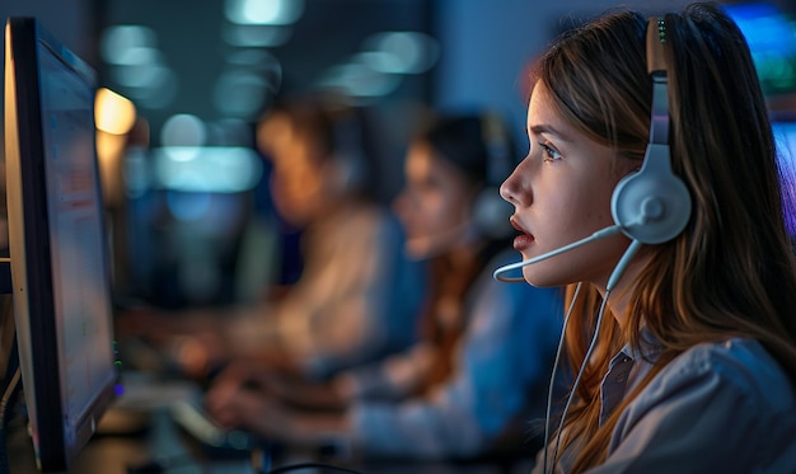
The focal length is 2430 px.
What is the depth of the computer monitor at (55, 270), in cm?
185.8
